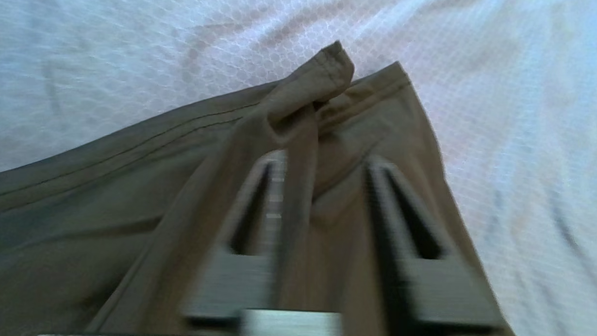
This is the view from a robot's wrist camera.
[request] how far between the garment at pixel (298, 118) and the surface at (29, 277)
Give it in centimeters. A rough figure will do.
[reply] 15 centimeters
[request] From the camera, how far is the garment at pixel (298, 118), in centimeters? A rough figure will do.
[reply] 19 centimeters
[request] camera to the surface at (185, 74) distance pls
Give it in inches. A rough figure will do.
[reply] 7 inches
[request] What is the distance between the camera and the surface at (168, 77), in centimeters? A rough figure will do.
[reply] 18 centimeters
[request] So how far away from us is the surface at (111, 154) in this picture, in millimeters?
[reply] 163 millimeters
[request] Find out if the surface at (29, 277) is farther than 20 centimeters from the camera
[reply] No
